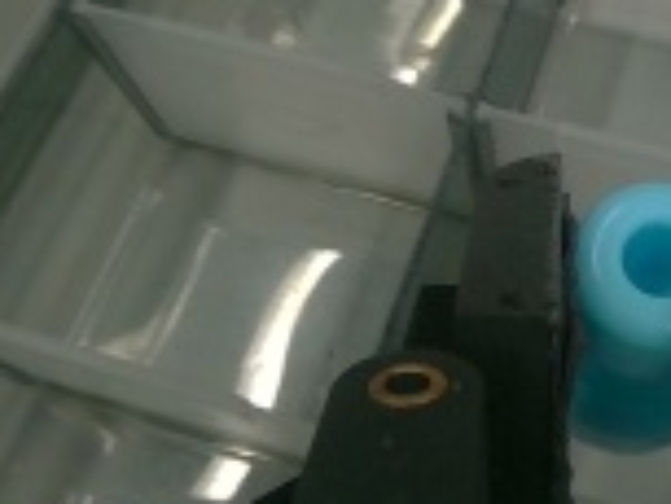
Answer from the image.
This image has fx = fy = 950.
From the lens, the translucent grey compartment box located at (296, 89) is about 15 cm away.
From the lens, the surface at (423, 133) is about 15 cm away.
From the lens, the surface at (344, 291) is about 17 cm away.
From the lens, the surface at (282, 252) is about 18 cm away.
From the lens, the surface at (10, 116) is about 15 cm away.
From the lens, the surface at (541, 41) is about 17 cm away.
